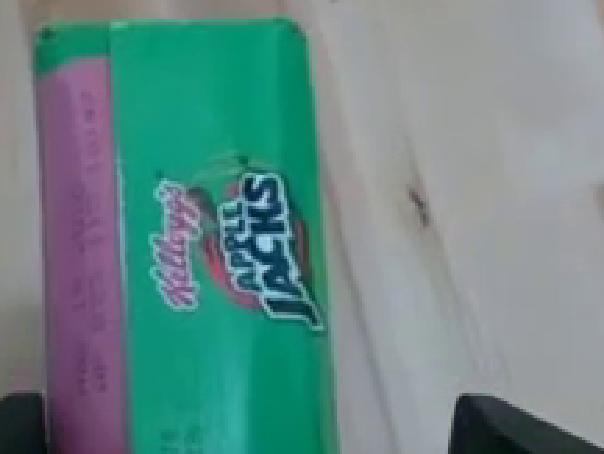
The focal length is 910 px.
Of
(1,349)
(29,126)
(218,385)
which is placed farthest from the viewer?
(29,126)

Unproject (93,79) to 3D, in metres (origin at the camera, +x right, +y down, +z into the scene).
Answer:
(-0.026, -0.018, 0.110)

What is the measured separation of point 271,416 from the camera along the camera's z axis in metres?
0.098

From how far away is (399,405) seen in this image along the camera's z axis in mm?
237

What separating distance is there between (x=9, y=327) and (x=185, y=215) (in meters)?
0.139

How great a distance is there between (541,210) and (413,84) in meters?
0.052

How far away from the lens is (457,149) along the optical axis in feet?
0.892

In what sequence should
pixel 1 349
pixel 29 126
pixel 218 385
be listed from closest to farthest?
pixel 218 385, pixel 1 349, pixel 29 126

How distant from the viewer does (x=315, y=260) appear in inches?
4.28

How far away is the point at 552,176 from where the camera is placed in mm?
274

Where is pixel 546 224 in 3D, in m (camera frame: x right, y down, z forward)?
(0.068, 0.000, 0.267)

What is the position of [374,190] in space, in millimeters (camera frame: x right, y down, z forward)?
(19, -10, 261)

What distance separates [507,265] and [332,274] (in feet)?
0.162

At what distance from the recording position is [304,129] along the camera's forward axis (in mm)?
116

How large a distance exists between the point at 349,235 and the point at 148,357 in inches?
6.33

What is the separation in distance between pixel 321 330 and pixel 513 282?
163 mm

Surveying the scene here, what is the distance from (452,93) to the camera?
27.9cm

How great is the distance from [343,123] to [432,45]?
4.0 cm

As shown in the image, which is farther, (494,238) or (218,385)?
(494,238)

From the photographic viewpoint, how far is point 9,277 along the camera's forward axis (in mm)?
231

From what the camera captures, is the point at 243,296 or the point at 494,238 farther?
the point at 494,238

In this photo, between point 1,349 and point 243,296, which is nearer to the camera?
point 243,296

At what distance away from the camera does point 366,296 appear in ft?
0.813
